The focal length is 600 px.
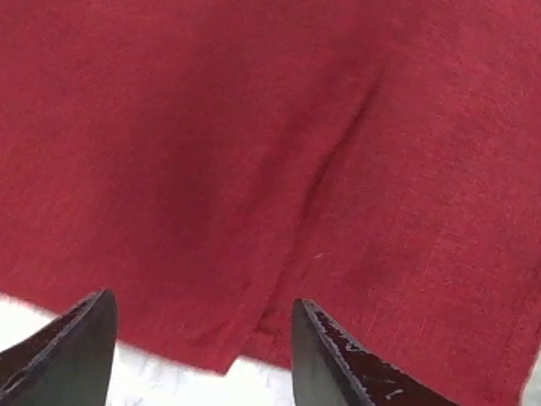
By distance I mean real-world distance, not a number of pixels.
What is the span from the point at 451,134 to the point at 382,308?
7.3 centimetres

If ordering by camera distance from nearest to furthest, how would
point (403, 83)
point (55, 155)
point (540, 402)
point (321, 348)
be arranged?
point (321, 348) < point (55, 155) < point (403, 83) < point (540, 402)

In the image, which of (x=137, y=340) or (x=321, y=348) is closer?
(x=321, y=348)

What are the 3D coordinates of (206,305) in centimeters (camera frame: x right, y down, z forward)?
(-2.5, 4.0, 23.0)

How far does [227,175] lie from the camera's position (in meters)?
0.226

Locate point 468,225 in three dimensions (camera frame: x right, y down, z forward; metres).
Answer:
(0.078, 0.009, 0.245)

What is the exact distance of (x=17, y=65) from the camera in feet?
0.677

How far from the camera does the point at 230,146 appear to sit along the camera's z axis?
22.5cm

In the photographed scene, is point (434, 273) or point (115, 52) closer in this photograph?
point (115, 52)

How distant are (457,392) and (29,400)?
0.205 meters

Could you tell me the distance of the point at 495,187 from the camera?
9.64 inches

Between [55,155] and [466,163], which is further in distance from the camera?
[466,163]

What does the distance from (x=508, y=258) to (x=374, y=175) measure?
67 millimetres

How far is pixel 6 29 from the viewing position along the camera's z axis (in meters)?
0.205

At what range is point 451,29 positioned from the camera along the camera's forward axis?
0.769 ft

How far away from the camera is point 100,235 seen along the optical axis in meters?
0.219

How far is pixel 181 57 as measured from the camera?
21.8 centimetres

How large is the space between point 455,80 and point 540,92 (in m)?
0.035

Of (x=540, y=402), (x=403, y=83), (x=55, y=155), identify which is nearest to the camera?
(x=55, y=155)

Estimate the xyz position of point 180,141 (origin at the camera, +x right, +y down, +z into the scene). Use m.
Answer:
(-0.033, -0.022, 0.221)

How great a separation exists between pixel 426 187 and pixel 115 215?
0.120 meters

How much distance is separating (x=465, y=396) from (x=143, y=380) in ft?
0.434

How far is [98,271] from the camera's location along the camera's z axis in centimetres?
22.0
